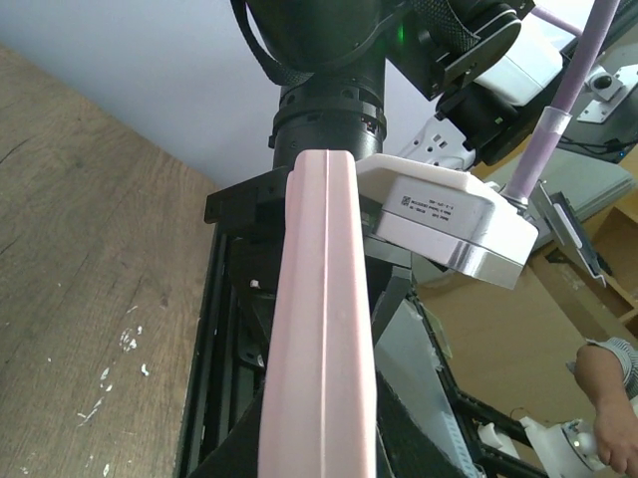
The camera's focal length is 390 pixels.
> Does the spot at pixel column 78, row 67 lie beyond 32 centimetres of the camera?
Yes.
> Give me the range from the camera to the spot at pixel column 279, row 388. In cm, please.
About 6 centimetres.
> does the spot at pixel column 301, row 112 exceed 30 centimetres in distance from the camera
No.
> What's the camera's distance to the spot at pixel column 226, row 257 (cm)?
About 57 centimetres.
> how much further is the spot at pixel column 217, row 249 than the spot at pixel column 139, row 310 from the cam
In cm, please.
About 16 centimetres.
